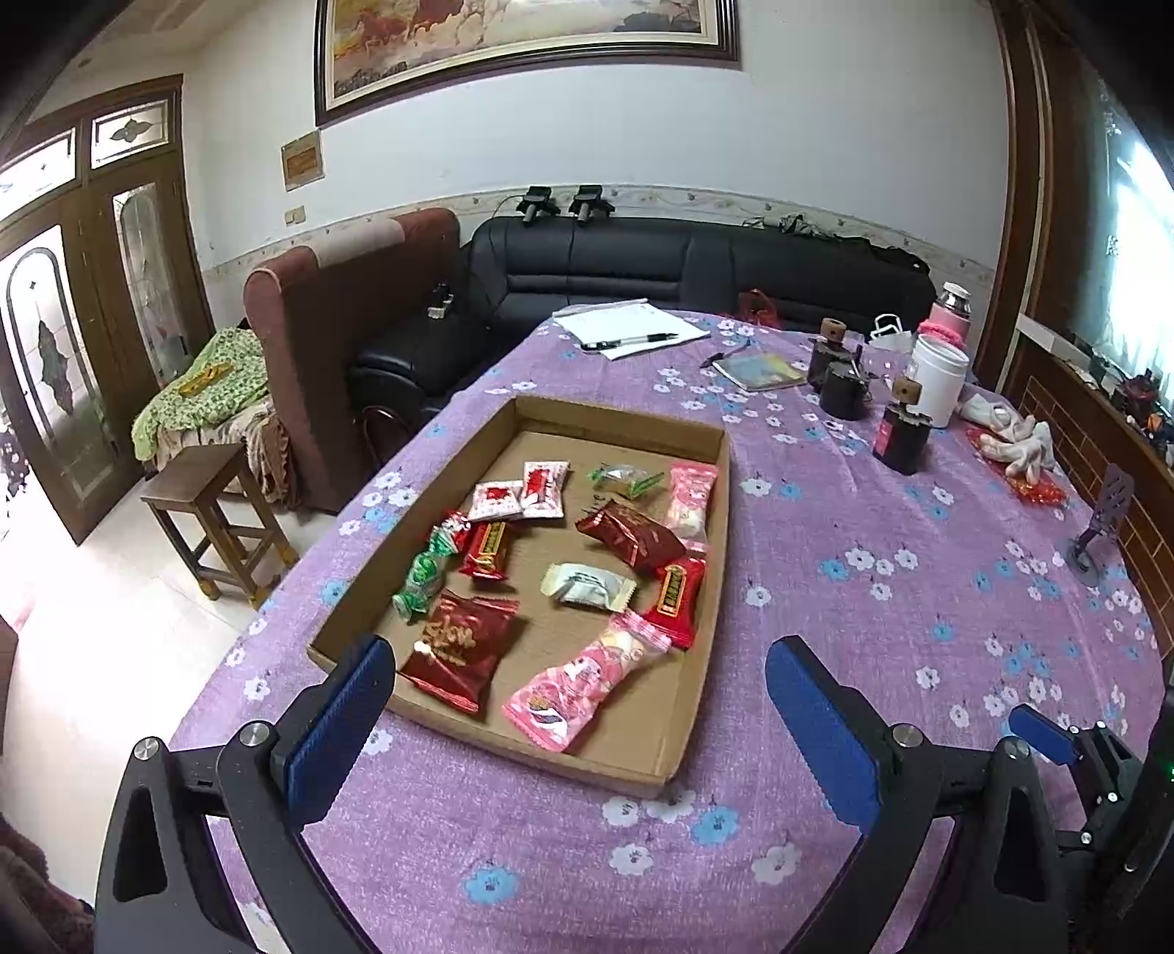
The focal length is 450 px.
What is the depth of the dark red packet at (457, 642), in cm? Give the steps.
Physical size ≈ 4.7 cm
Opposite edges: (422, 627), (499, 660)
Size in the image = √((499 − 422)² + (660 − 627)²) = 84 px
Distance from the camera = focal length × physical size / size in the image = 450 × 4.7 / 84 = 25.2 cm
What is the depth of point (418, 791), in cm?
18.6
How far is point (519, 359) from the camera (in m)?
0.568
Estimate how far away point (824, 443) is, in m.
0.419
